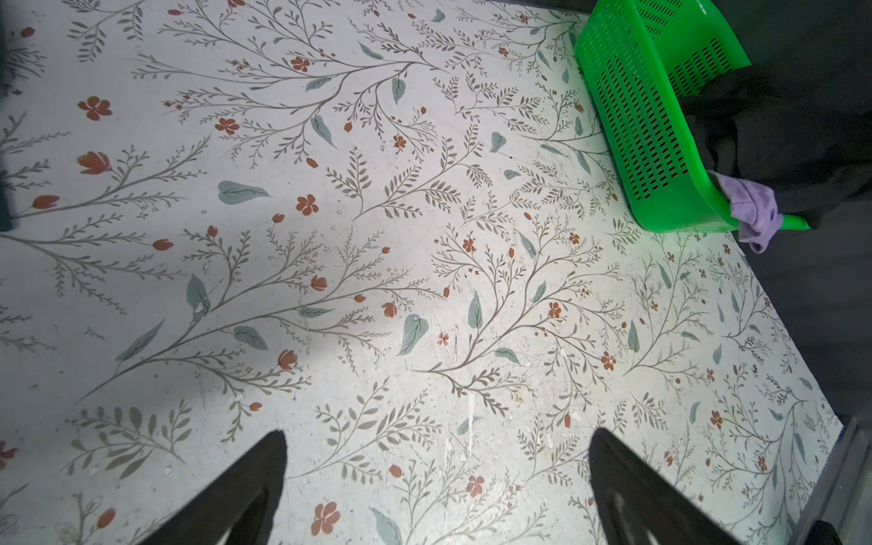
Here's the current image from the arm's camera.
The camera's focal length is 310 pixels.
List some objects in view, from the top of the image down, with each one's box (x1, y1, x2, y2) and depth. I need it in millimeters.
- green plastic basket: [575, 0, 750, 233], 361 mm
- purple cloth: [709, 172, 783, 253], 267 mm

